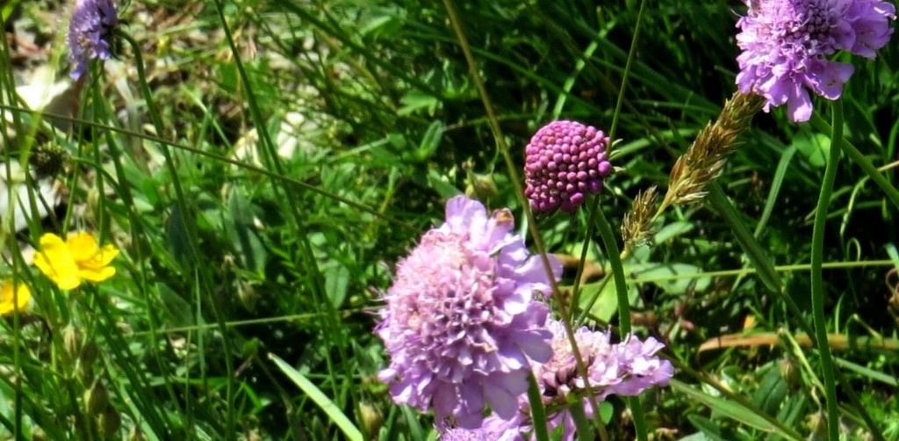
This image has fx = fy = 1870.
(1) Can you tell whether the yellow buttercup flower at pixel (75, 259) is broader than 0.03 meters?
Solution: Nope.
(2) What is the direct line distance between the clustered florets at pixel (464, 317) and the green grass blade at pixel (744, 237)? In m, please.
Solution: Estimated: 0.088 meters.
(3) Check which of the green grass blade at pixel (744, 237) and the yellow buttercup flower at pixel (75, 259) is farther from the camera.
Solution: The yellow buttercup flower is further.
(4) Could you tell me the width of the clustered florets at pixel (464, 317)? In m, please.
Solution: Just about 0.034 meters.
(5) Estimate the grass spikelet at pixel (710, 151)'s real width, not how big it looks in the image. In m, please.
Solution: The grass spikelet at pixel (710, 151): about 0.007 meters.
